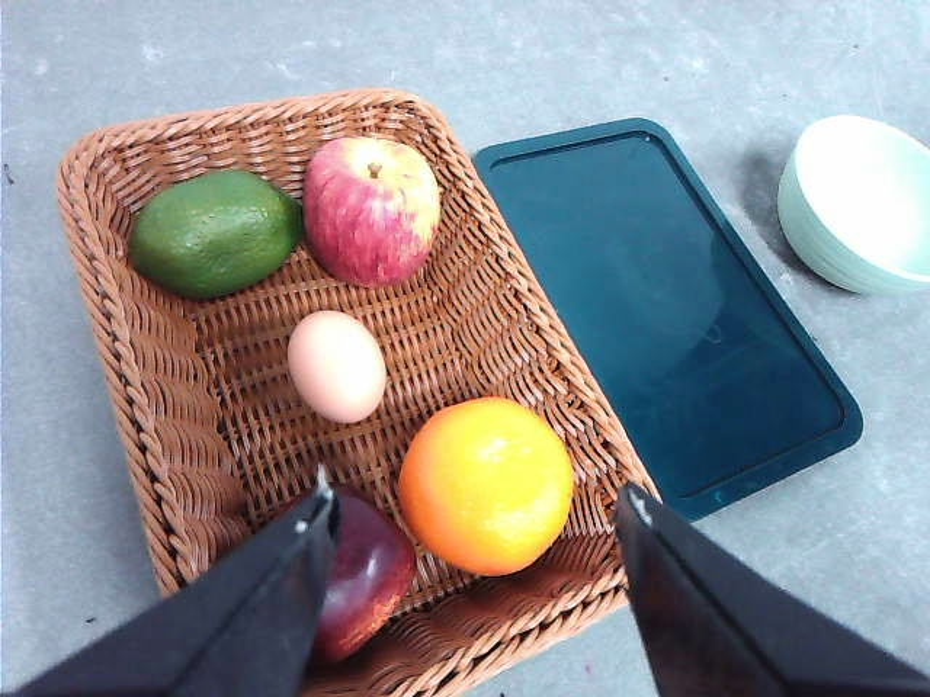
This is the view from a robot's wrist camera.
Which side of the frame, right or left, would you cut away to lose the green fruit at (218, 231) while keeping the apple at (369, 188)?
Left.

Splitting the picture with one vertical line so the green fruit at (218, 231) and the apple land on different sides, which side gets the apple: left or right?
Right.

